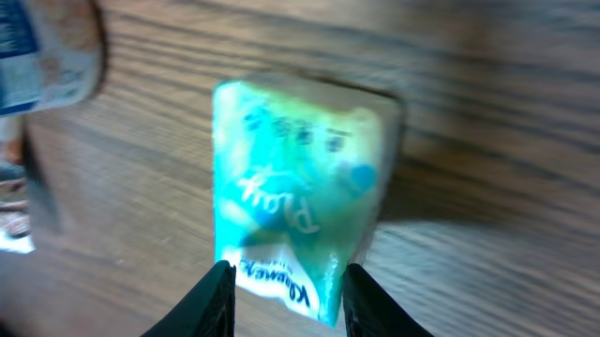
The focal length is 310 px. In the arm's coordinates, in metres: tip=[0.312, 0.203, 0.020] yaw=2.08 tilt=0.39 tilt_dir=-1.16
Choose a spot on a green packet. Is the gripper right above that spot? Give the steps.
Green packet: pixel (305, 130)
Spot straight below the gripper: (296, 278)
Offset right in the image ≈ -0.001 m
Offset up in the image ≈ 0.045 m
Image right, in the arm's axes = (cos(yaw), sin(yaw)) = (cos(2.08), sin(2.08)) = (-0.487, 0.873)
Image up, in the arm's axes = (-sin(yaw), cos(yaw)) = (-0.873, -0.487)
Move = offset right * image right + offset up * image up = -0.001 * (-0.487, 0.873) + 0.045 * (-0.873, -0.487) = (-0.039, -0.023) m
Target = tip + move = (0.312, 0.203) + (-0.039, -0.023) = (0.273, 0.180) m
Distance to move = sqrt((-0.039)^2 + (-0.023)^2) = 0.045 m
Lined up (within 0.02 m)? 0.045 >= 0.02, so no
